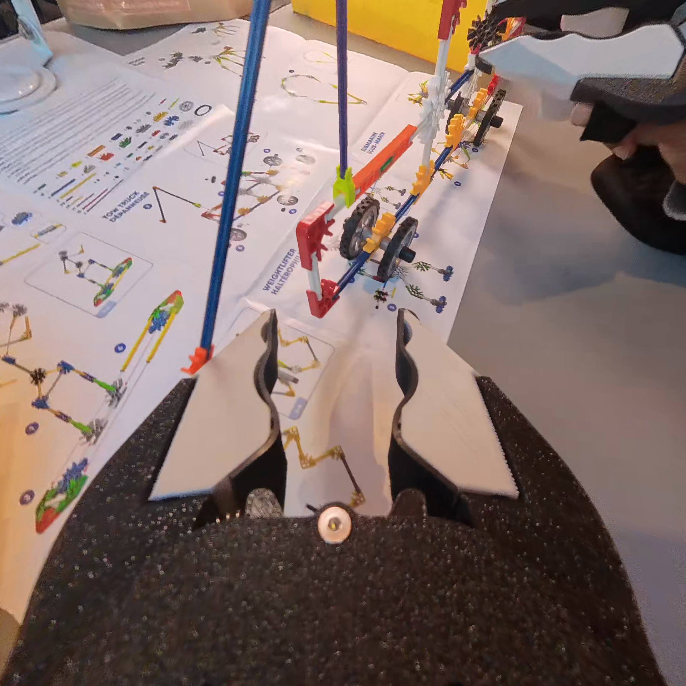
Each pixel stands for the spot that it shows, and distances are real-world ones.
Query: How far is pixel (617, 83) away from pixel (0, 674)?
Result: approximately 40.5 cm
Query: Give me the range from the camera to pixel (131, 448).
Result: approximately 7.0 cm
Query: how far apart pixel (197, 303) and pixel (407, 54)
Result: approximately 43.6 cm
Query: distance camera pixel (303, 343)
Result: approximately 19.4 cm
Query: For the log: distance between pixel (131, 448) and pixel (192, 395)?
Result: approximately 1.9 cm
